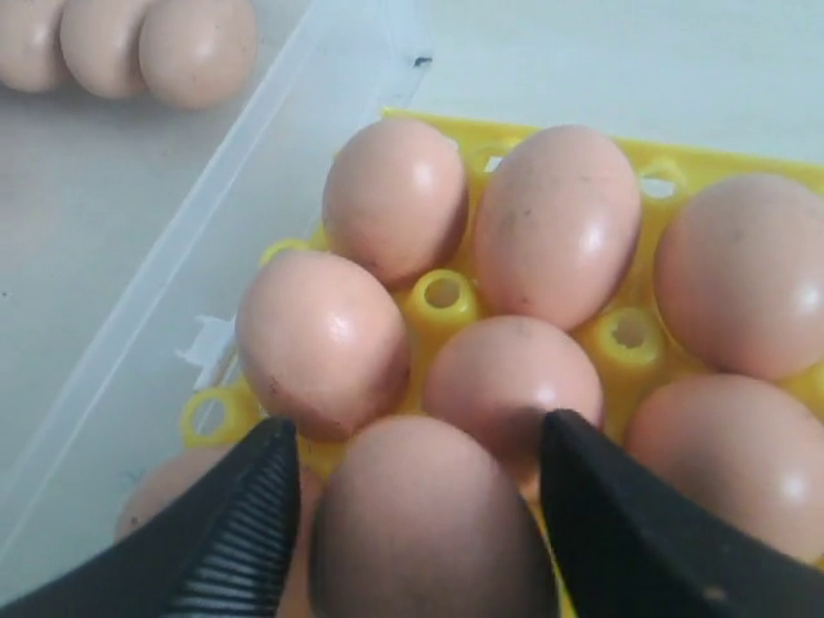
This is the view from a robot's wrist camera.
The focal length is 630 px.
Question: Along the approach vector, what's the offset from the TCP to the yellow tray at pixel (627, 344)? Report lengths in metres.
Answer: 0.039 metres

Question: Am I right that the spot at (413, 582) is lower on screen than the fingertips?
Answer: yes

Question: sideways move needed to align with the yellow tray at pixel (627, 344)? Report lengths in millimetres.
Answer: 52 millimetres right

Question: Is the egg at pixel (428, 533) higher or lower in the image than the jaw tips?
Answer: lower

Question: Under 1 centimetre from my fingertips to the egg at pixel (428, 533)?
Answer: no

